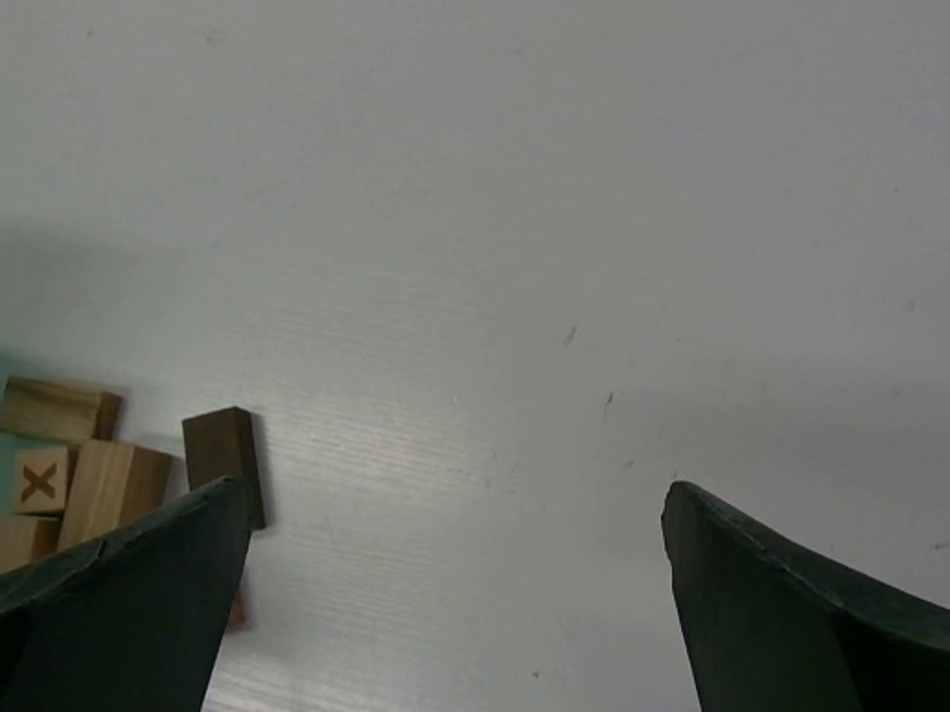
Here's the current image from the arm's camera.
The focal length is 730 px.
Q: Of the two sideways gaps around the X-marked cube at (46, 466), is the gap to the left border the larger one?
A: No
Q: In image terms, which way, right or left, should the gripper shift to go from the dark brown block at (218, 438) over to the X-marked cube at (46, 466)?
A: Left
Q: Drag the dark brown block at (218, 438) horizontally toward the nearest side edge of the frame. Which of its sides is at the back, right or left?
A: Right
